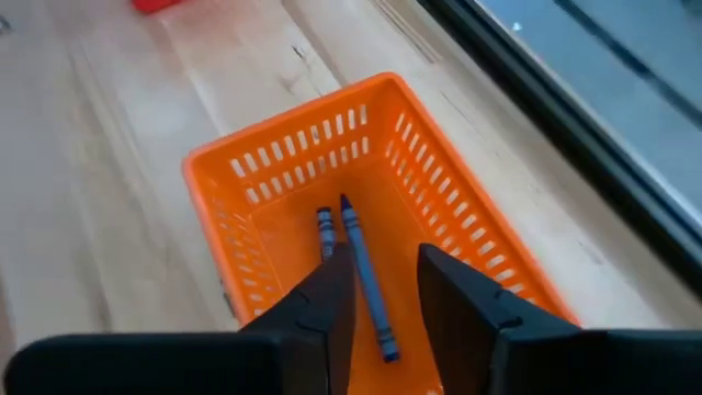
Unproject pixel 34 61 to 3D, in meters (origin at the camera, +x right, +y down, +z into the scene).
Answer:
(-0.229, -0.095, 0.248)

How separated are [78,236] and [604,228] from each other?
12.09 inches

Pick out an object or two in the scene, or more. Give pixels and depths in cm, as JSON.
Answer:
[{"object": "orange basket", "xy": [328, 165], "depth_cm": 20.4}]

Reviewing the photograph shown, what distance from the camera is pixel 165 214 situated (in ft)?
0.679

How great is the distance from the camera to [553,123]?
22.9cm

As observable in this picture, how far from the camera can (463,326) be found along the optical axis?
72 mm

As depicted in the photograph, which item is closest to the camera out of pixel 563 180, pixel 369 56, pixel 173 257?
pixel 173 257

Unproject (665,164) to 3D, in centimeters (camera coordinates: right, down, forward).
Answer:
(20.4, -2.2, 23.4)

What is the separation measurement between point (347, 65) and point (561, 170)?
0.161 metres

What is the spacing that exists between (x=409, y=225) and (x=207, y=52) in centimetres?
19.2

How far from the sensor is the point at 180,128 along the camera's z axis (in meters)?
0.230

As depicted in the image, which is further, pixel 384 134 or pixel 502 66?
pixel 502 66

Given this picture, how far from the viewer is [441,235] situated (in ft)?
0.631

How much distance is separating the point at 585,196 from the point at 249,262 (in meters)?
0.201

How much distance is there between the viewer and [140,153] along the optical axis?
0.730ft

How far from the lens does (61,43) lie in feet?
0.839

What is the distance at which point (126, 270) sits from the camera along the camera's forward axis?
0.634 ft

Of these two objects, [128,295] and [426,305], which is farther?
[128,295]
